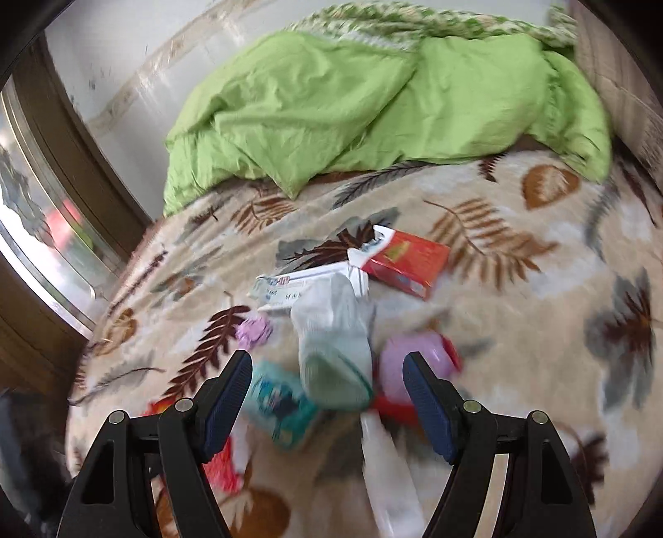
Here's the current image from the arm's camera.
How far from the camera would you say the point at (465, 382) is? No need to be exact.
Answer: Roughly 0.16 meters
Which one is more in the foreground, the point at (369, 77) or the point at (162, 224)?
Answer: The point at (369, 77)
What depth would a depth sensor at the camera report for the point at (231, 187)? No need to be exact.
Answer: Roughly 0.51 meters
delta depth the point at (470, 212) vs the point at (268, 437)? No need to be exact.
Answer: Roughly 0.08 meters
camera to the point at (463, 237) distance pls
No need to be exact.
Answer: Roughly 0.25 meters
